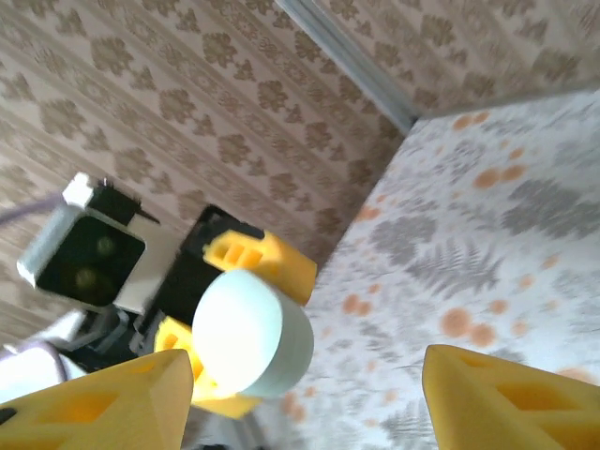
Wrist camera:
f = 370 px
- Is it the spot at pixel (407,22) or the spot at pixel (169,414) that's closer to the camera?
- The spot at pixel (169,414)
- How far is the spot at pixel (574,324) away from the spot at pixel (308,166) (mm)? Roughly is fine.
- Approximately 581mm
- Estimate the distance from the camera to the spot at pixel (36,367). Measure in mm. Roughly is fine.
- Approximately 300mm
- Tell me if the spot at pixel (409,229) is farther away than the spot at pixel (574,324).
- Yes
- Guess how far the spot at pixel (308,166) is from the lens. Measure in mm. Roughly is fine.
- Approximately 830mm
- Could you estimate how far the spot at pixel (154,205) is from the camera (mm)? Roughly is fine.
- Approximately 712mm
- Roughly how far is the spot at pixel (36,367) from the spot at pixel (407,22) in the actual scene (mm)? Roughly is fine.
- Approximately 729mm
